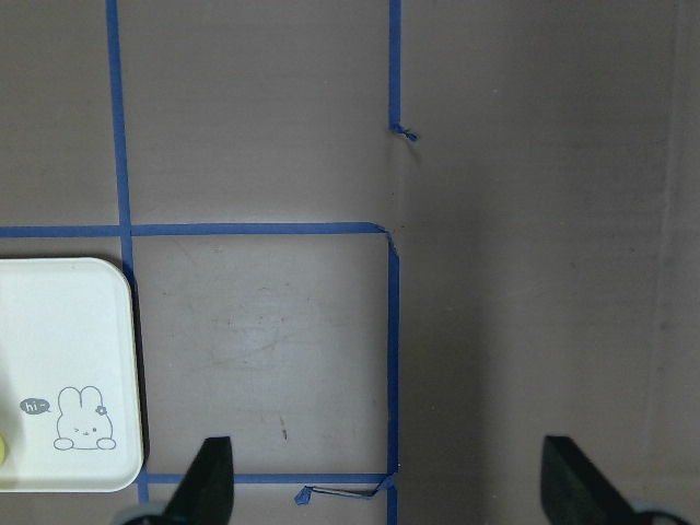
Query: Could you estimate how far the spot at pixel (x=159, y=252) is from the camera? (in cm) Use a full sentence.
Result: From where the picture was taken, the spot at pixel (x=159, y=252) is about 45.7 cm away.
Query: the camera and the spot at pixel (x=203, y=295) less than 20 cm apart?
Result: Nope
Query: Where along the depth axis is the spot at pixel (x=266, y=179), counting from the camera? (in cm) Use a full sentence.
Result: Seen from the camera, the spot at pixel (x=266, y=179) lies at a depth of 44.7 cm.
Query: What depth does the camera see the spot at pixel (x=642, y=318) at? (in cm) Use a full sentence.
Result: The spot at pixel (x=642, y=318) lies at roughly 46.0 cm from the camera.
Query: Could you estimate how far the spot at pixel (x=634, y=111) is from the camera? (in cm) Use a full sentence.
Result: The spot at pixel (x=634, y=111) appears at a camera distance of 43.5 cm.
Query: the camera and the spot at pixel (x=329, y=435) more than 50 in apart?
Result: Nope
